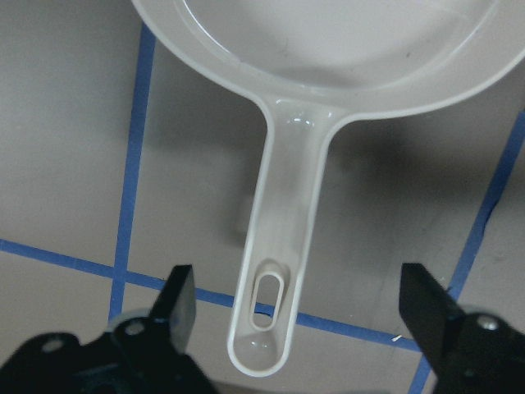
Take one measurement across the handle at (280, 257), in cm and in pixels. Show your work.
Actual span ≈ 15.5 cm
Edge pixels: (264, 375), (303, 103)
Apparent span = √((303 - 264)² + (375 - 103)²) = 275 px
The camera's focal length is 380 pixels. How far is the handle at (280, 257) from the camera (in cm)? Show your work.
Distance from the camera = focal length × actual span / apparent span = 380 × 15.5 / 275 = 21.4 cm
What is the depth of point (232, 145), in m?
0.262
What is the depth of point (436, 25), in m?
0.222
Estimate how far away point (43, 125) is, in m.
0.263
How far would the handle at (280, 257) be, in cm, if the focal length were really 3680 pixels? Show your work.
Distance from the camera = focal length × actual span / apparent span = 3680 × 15.5 / 275 = 207.4 cm
